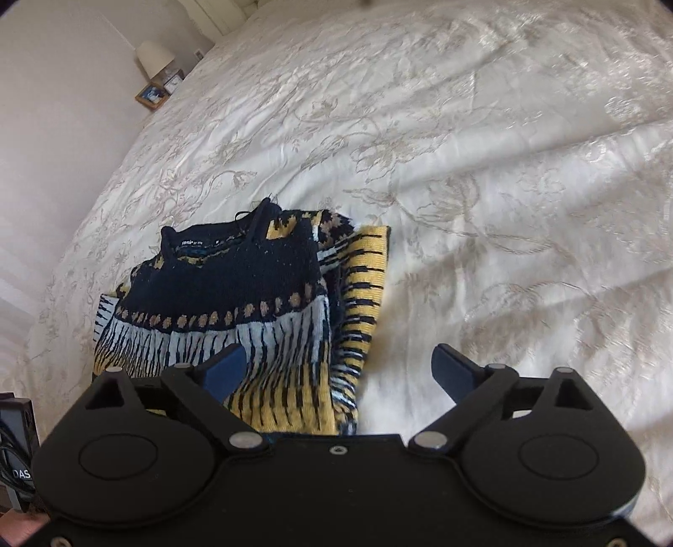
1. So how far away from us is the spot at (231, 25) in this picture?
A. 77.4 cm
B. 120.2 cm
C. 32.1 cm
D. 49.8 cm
B
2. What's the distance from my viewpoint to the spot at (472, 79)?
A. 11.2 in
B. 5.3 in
A
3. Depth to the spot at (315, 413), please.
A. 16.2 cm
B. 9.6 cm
A
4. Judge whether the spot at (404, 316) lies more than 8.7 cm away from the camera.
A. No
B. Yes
B
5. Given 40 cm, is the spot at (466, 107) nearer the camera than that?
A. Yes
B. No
A
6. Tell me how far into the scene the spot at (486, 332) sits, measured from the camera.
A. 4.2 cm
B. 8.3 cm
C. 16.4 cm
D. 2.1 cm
C
